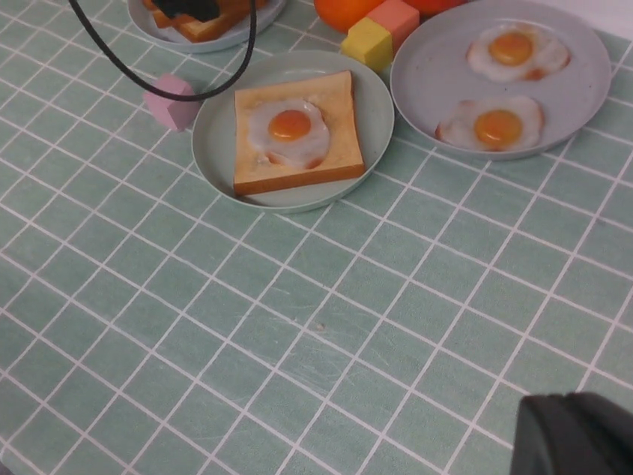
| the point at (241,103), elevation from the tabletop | 2.0cm |
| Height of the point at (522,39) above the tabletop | 1.6cm |
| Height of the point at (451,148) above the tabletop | 1.9cm |
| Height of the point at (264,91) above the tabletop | 2.0cm |
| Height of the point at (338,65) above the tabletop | 1.8cm |
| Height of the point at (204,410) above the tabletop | 0.0cm |
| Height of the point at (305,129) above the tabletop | 3.0cm |
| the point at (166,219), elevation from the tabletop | 0.0cm |
